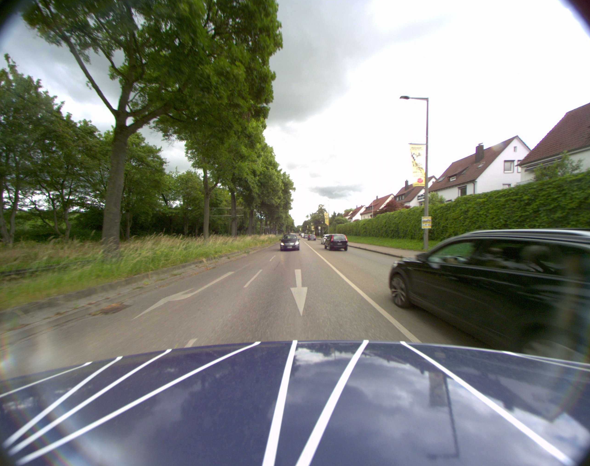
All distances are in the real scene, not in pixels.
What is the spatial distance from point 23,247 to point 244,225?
61.8 meters

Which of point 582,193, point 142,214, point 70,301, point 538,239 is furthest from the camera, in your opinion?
point 142,214

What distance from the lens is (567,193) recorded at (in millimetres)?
8687

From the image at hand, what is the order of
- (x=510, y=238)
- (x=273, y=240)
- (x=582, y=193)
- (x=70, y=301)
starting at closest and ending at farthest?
(x=70, y=301)
(x=582, y=193)
(x=510, y=238)
(x=273, y=240)

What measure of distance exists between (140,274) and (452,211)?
18.3 meters

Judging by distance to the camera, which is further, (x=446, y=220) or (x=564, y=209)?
(x=446, y=220)

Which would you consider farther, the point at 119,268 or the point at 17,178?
the point at 17,178

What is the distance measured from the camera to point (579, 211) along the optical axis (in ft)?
27.2

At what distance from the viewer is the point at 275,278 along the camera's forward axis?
309 inches

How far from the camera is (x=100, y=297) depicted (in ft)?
17.2

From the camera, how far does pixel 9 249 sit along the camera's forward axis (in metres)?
14.0

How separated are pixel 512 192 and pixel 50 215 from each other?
3242 cm

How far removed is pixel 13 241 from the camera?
1441cm

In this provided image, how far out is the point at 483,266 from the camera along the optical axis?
8.24ft

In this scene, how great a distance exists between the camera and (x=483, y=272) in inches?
99.8

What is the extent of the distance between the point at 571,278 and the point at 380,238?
27340 millimetres

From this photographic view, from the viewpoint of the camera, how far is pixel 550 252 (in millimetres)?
2031

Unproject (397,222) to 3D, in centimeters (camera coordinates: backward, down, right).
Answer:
(-2266, -112, 1110)

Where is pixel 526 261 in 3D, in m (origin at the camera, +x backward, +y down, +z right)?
(-2.07, 0.28, 2.29)

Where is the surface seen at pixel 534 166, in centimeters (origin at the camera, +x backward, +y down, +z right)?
(-1968, -622, 2239)

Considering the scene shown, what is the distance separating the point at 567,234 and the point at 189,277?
15477 mm

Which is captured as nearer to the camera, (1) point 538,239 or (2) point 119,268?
(2) point 119,268

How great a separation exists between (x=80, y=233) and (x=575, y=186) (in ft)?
115
